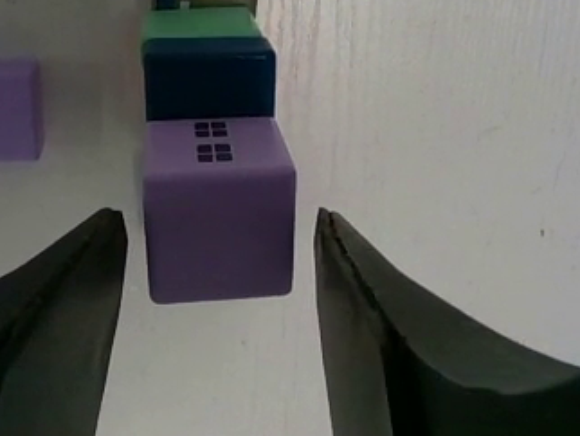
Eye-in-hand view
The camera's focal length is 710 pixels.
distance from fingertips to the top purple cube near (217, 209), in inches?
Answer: 0.5 inches
